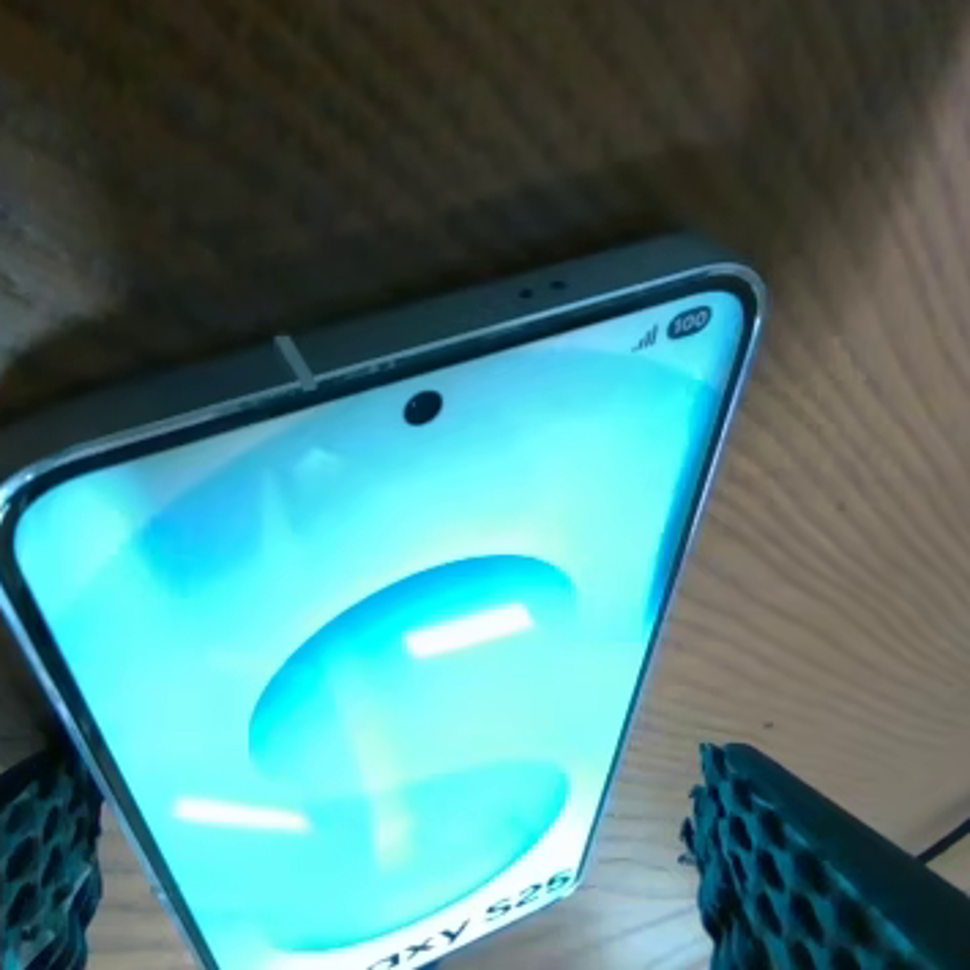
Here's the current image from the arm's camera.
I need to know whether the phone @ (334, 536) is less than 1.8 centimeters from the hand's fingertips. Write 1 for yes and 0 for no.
0
